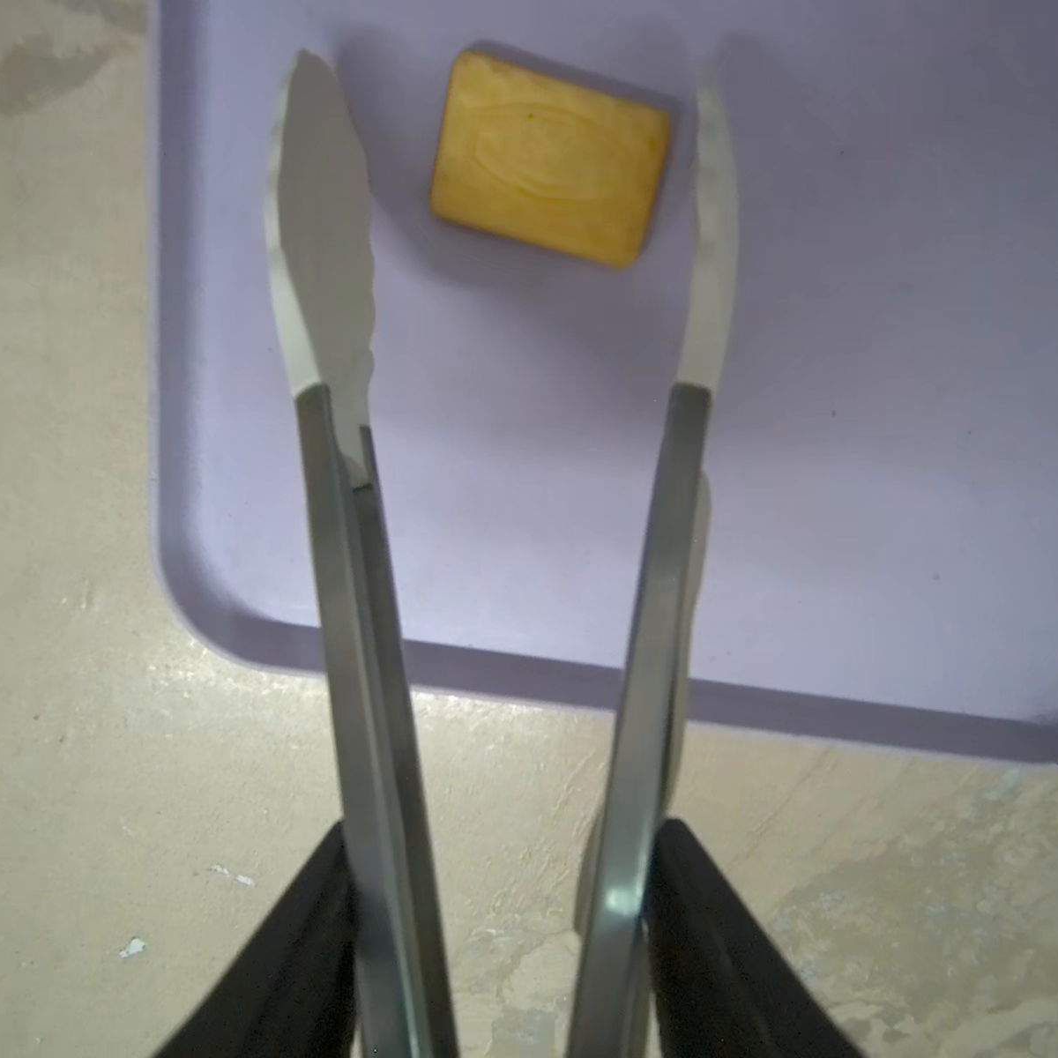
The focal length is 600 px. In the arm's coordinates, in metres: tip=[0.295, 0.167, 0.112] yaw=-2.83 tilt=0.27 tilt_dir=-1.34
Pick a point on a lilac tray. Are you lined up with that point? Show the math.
Lilac tray: pixel (1051, 192)
Going straight down, the gripper lands at: (508, 627)
Gap right in the image: about 0.151 m
Gap up in the image: about 0.120 m
Image right, in the arm's axes = (cos(yaw), sin(yaw)) = (cos(-2.83), sin(-2.83)) = (-0.952, -0.307)
Image up, in the arm's axes = (-sin(yaw), cos(yaw)) = (0.307, -0.952)
Move = gap right * image right + gap up * image up = 0.151 * (-0.952, -0.307) + 0.120 * (0.307, -0.952) = (-0.107, -0.161) m
Goal = tip + move = (0.295, 0.167) + (-0.107, -0.161) = (0.188, 0.006) m
Length of the move = sqrt((-0.107)^2 + (-0.161)^2) = 0.193 m
Lined up (within 0.02 m)? 0.193 >= 0.02, so no
